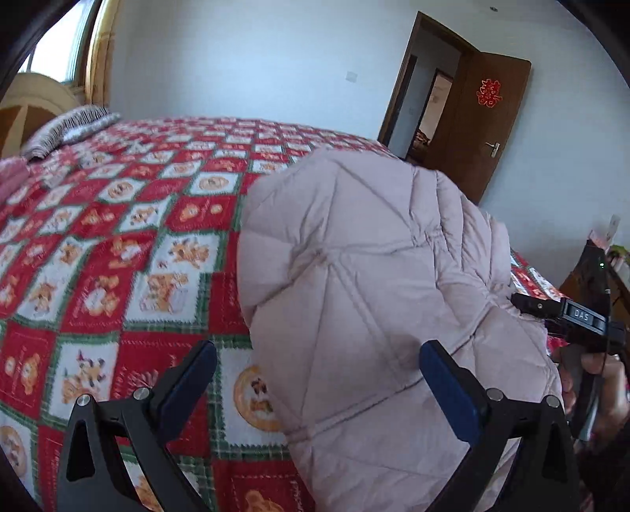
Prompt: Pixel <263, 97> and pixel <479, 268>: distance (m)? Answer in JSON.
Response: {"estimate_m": 2.11}

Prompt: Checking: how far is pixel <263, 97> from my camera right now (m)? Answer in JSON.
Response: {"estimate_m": 1.59}

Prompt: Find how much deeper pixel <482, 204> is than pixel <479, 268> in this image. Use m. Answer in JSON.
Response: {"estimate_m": 1.68}

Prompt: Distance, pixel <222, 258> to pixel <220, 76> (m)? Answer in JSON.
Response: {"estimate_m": 2.03}

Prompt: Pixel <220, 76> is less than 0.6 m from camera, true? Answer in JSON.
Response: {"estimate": false}

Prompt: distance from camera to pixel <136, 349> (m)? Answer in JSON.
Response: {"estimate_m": 0.15}

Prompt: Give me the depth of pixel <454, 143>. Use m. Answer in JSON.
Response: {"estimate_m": 2.00}

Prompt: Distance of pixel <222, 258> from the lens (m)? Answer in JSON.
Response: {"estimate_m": 0.25}

